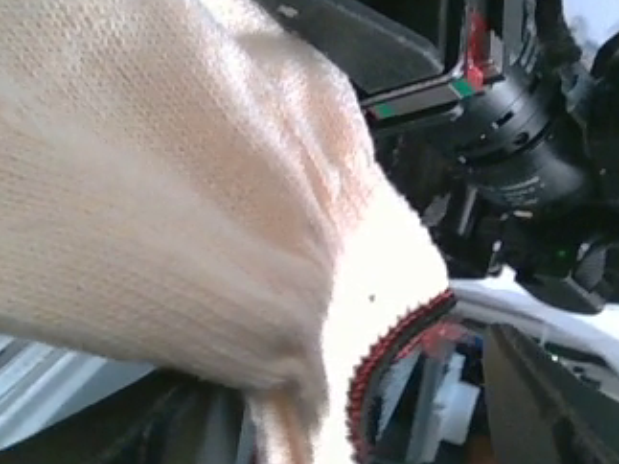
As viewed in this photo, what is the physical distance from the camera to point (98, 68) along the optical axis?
117 millimetres

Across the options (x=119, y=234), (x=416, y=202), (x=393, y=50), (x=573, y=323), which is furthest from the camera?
(x=573, y=323)

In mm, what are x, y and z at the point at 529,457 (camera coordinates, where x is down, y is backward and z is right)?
(34, -110, 33)

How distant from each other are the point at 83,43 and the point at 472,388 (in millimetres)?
1345

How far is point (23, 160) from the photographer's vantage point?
10.6 centimetres

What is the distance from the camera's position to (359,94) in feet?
0.61

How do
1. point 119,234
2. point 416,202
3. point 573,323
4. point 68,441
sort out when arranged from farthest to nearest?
point 573,323 → point 416,202 → point 119,234 → point 68,441

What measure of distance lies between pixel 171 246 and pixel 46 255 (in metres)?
0.02

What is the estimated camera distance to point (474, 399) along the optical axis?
1366 mm

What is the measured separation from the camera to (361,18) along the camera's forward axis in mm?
159

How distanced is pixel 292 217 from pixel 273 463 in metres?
0.04

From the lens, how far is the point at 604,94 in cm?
23.0

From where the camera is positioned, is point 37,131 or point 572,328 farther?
point 572,328

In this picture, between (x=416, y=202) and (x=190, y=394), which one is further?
(x=416, y=202)

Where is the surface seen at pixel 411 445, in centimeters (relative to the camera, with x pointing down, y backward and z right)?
(39.3, -136.6, 18.8)

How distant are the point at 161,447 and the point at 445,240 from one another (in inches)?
11.35

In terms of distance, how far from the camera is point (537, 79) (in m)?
0.23

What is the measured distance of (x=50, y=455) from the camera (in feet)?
0.27

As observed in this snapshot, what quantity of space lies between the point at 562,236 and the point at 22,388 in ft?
0.74

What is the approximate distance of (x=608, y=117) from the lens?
0.23 metres

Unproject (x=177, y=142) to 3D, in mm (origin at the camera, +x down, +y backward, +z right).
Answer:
(-15, -125, -21)

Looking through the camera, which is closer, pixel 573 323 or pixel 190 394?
pixel 190 394

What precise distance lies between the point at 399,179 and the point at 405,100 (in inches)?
7.48
